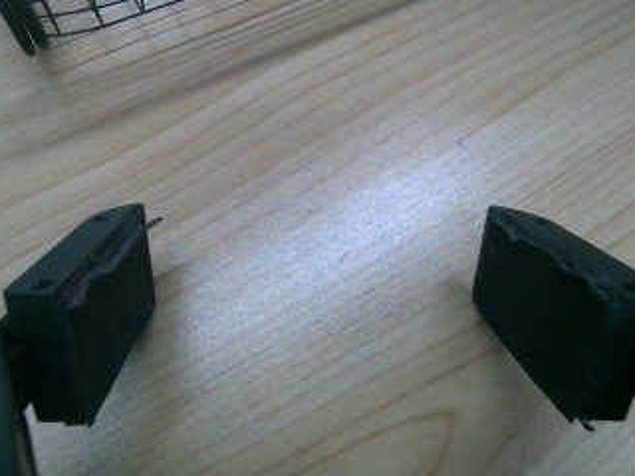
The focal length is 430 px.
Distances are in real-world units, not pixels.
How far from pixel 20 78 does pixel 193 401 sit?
0.365 feet

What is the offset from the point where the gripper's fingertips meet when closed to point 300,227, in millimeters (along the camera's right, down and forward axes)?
(-2, 2, 4)

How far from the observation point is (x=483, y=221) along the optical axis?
0.117 m

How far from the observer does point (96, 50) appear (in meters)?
0.132

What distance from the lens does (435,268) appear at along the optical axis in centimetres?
11.0

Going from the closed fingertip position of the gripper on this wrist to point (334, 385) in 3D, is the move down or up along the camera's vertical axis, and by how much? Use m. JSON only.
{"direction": "down", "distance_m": 0.037}

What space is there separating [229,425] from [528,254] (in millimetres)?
69

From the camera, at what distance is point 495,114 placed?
132 mm

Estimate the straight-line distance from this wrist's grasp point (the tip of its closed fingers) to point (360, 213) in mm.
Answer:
16

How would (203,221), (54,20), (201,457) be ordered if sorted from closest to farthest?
(201,457)
(203,221)
(54,20)

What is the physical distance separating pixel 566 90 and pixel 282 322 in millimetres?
114

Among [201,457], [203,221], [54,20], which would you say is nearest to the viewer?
[201,457]

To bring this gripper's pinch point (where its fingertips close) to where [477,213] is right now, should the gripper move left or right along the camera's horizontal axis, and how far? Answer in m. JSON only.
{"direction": "right", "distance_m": 0.045}

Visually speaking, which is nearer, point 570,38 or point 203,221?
point 203,221

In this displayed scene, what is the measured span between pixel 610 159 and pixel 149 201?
0.425 feet

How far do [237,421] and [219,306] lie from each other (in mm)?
26

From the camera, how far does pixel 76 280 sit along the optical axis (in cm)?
6.1

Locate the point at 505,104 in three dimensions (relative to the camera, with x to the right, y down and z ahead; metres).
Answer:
(0.057, -0.041, 0.134)

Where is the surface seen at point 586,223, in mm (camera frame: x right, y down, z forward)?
(71, -4, 119)

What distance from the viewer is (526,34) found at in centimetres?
14.8

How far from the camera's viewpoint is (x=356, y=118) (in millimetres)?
128

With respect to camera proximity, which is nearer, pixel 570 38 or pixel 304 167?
pixel 304 167

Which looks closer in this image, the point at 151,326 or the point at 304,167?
the point at 151,326

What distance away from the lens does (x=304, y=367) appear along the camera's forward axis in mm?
97

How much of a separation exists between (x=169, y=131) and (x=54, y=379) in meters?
0.081

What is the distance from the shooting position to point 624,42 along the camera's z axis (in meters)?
0.149

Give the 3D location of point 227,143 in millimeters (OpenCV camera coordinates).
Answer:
(-26, -27, 121)
